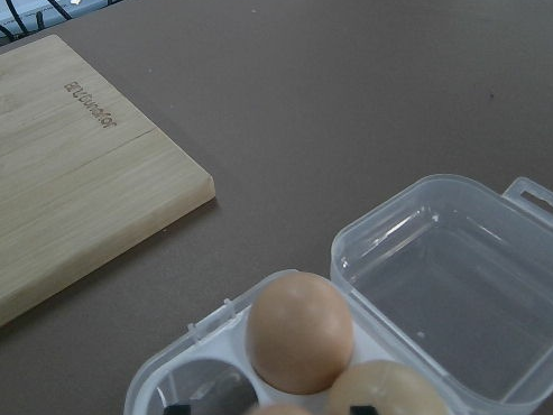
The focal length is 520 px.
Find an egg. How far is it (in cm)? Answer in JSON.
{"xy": [298, 326], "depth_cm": 19.3}
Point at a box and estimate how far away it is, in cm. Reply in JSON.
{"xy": [463, 280], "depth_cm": 26.2}
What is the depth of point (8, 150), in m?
0.34
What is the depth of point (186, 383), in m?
0.22
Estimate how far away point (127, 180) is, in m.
0.31
